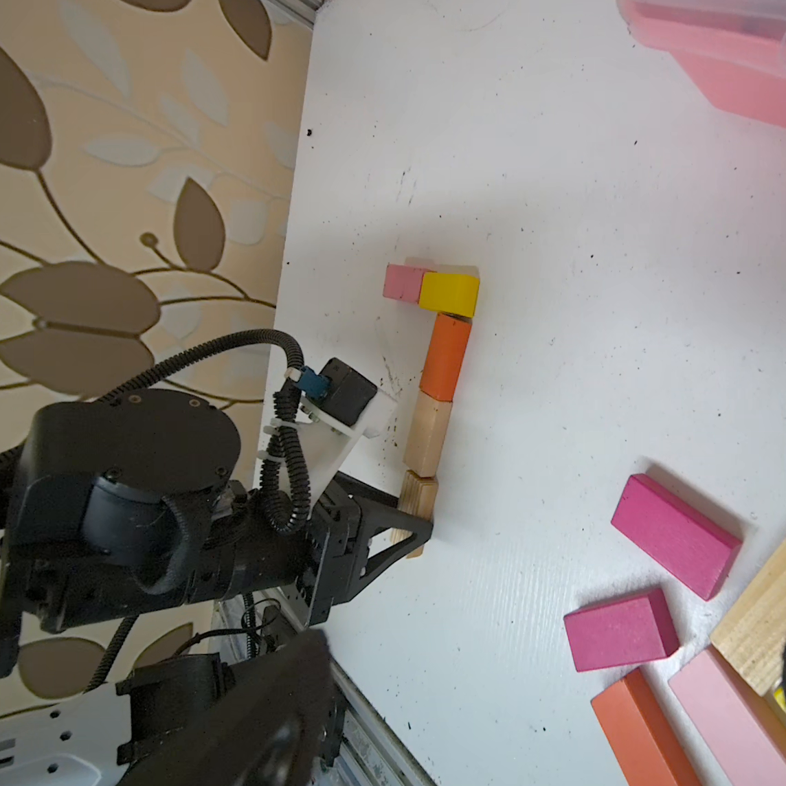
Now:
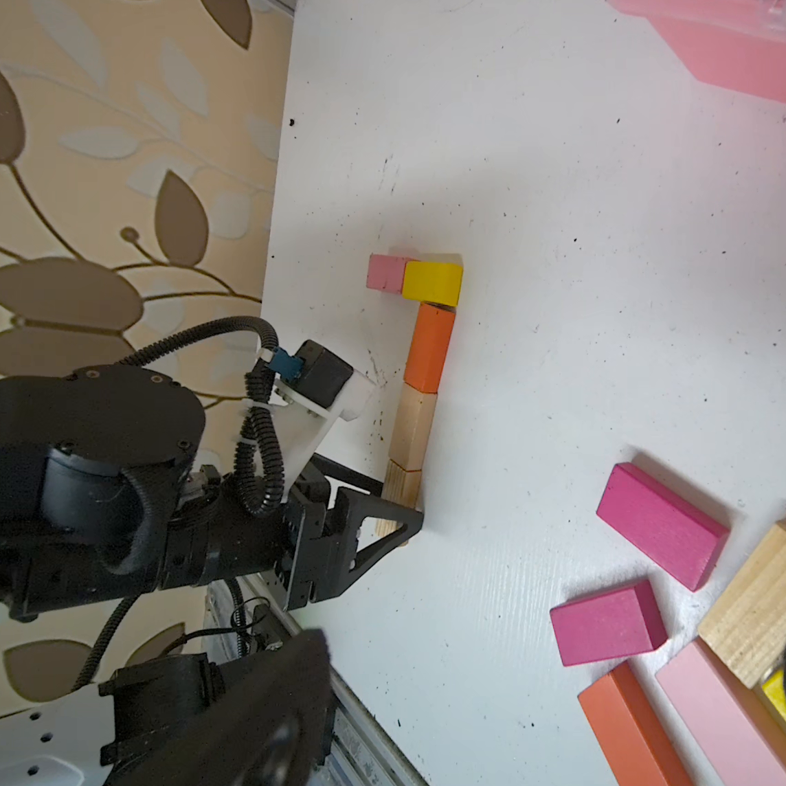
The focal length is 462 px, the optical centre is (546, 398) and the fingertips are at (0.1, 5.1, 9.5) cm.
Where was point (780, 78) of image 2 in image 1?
out of view
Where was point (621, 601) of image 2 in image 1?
[634, 609]
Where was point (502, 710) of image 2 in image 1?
[514, 714]
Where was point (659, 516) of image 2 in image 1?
[673, 526]
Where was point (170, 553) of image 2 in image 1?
[199, 570]
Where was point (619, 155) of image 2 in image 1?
[636, 176]
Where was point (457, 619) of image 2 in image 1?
[469, 624]
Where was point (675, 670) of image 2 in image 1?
[687, 677]
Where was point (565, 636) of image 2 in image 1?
[578, 642]
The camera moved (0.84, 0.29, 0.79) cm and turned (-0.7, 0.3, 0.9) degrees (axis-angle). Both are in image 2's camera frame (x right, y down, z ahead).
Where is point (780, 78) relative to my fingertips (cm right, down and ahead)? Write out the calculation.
Match in image 1: out of view, so can't triangulate
Depth ≈ 18.1 cm
Right of the camera ≈ 9.1 cm
Down from the camera ≈ -11.7 cm
From the fingertips = (right, down, depth) − fingertips = (9.1, -11.7, 18.1) − (0.1, 5.1, 9.5) = (9.0, -16.8, 8.6) cm
Would closing now pinch that exact spot? no
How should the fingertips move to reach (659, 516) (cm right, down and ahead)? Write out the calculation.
Match in image 1: (673, 526)
Lens distortion: small
Without the rotation = (673, 526) rotated by (0.7, -0.3, -0.9) degrees = (672, 518)
Disparity in x = 672 − 659 = 13 px
Pixels from centre = 672 − 546 = 126 px
Depth = (focal length × move right − pixels from centre × move ahead) ÷ disparity = (462 × 0.84 − 126 × 0.79) ÷ 13 = (388.08 − 99.54) ÷ 13 = 288.54 ÷ 13 = 22.2 cm
Right of the camera ≈ 5.4 cm
Down from the camera ≈ 5.3 cm
From the fingertips = (right, down, depth) − fingertips = (5.4, 5.3, 22.2) − (0.1, 5.1, 9.5) = (5.3, 0.2, 12.7) cm
Would closing now pinch that exact spot? no
